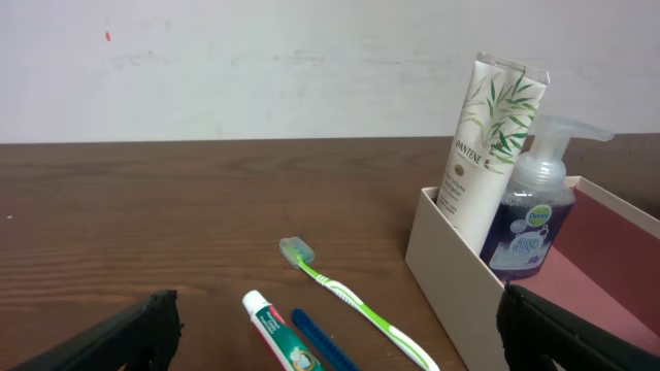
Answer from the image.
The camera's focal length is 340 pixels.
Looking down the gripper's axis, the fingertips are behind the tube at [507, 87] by 164mm.
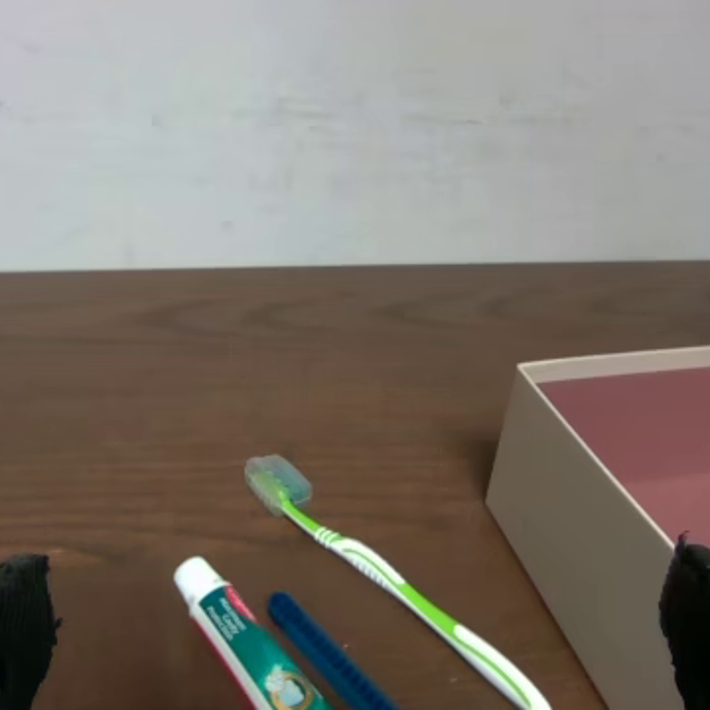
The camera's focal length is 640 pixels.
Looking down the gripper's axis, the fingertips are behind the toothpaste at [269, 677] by 92mm.
